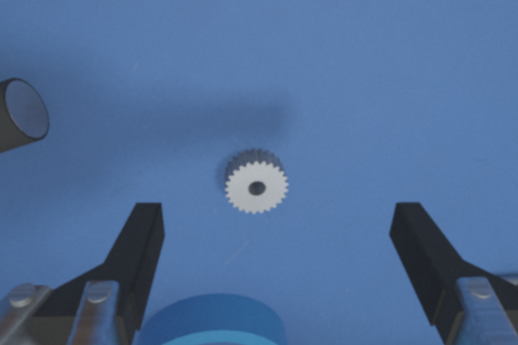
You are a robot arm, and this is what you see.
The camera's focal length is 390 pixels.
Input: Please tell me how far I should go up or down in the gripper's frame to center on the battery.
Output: Up by 0.014 metres.
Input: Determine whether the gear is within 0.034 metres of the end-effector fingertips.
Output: No.
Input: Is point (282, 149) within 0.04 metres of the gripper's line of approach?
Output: Yes.
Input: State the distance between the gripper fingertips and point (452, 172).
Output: 0.137 metres.
